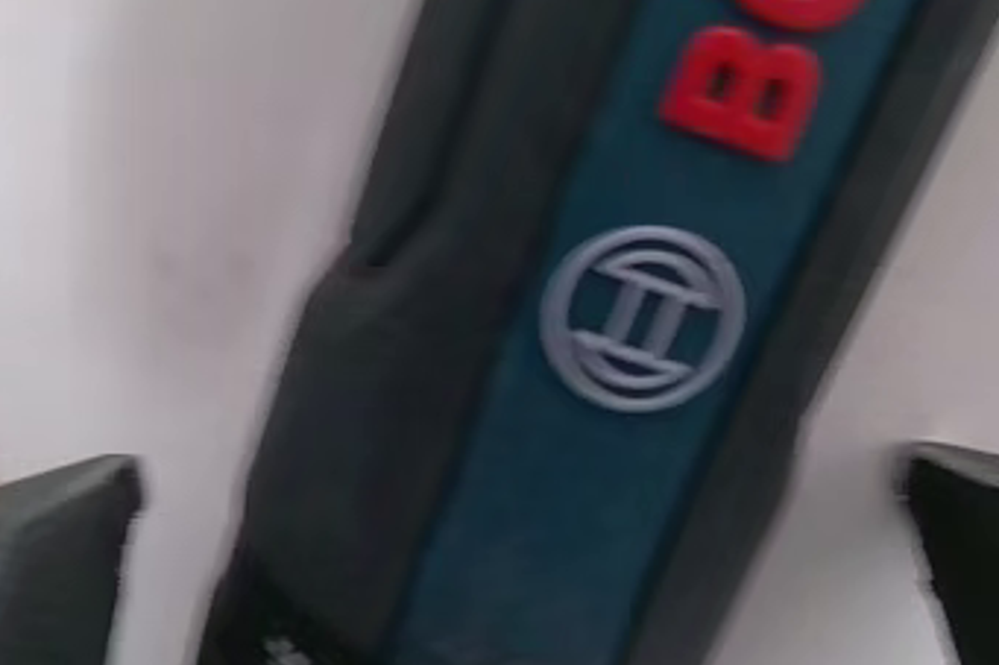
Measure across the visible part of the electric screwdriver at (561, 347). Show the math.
Physical size ≈ 3.4 cm
Edges: (345, 247), (791, 454)
Apparent size = √((791 - 345)² + (454 - 247)²) = 492 px
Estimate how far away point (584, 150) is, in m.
0.070
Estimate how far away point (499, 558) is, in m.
0.077
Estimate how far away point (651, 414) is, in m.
0.075
